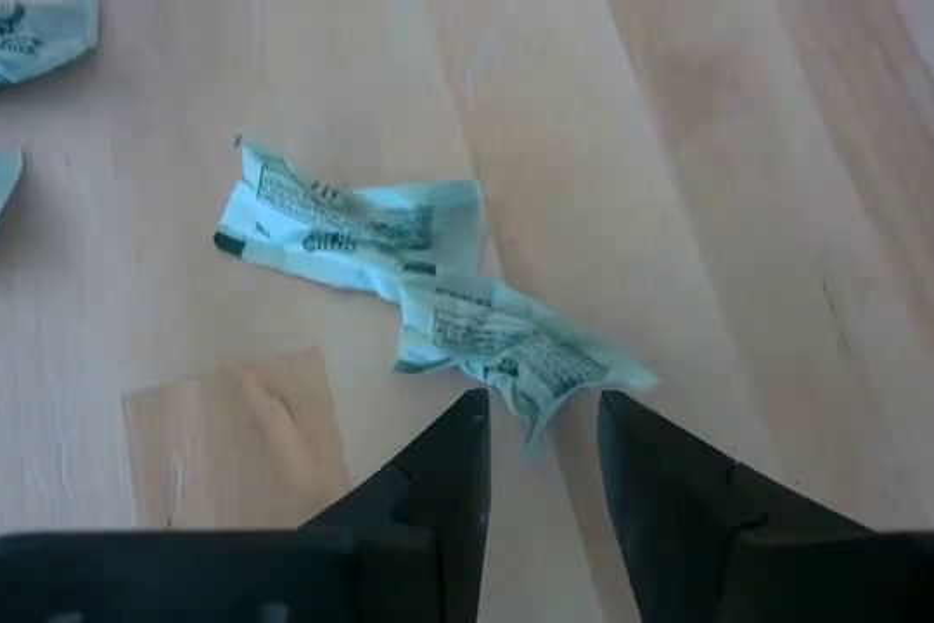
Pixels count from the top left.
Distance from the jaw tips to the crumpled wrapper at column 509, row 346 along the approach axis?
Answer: 10 mm
